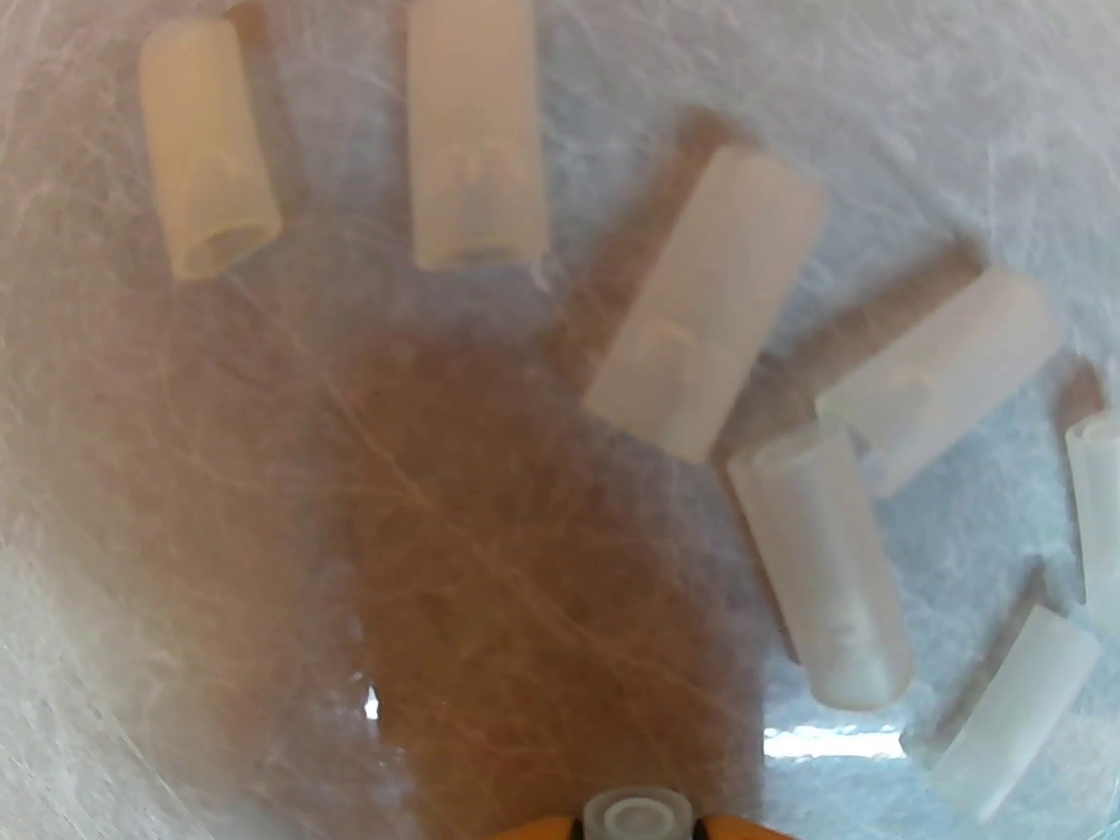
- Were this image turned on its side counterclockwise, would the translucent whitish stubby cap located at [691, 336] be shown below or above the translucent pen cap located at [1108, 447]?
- below
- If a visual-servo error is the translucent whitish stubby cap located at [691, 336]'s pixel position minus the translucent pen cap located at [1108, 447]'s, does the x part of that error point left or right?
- left
